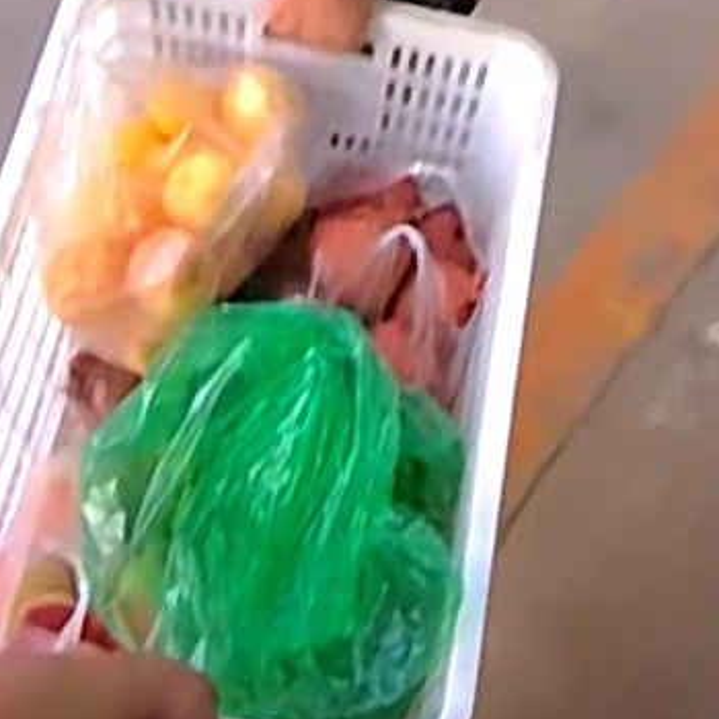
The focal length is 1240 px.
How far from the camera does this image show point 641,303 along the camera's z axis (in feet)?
5.28

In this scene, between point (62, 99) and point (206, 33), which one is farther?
point (206, 33)

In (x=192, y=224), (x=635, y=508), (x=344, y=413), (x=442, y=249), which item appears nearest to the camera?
(x=344, y=413)

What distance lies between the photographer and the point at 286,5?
97.7 centimetres

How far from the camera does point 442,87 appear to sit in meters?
1.11

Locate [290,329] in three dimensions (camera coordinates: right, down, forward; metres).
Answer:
(-0.050, -0.022, 0.909)

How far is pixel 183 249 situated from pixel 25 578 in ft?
0.92

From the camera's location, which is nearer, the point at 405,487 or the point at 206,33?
the point at 405,487

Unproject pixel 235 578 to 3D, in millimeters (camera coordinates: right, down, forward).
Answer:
(-85, 150, 877)

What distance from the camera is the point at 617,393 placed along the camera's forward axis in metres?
1.59

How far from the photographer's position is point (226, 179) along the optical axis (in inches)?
39.36

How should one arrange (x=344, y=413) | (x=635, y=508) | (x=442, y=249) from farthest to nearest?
(x=635, y=508), (x=442, y=249), (x=344, y=413)

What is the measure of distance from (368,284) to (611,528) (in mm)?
687

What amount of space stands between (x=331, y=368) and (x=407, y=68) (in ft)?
1.11

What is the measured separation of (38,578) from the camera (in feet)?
3.21

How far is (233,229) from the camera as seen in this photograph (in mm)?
1007

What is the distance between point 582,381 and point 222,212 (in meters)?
0.74

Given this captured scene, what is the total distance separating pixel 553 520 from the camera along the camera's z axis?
1.56 metres

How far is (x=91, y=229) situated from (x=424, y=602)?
1.296 feet

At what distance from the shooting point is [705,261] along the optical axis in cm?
159.8

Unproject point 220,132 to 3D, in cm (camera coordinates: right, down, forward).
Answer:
(-11.6, -19.1, 104.0)

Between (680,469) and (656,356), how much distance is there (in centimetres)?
14.5

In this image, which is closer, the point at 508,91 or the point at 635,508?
the point at 508,91
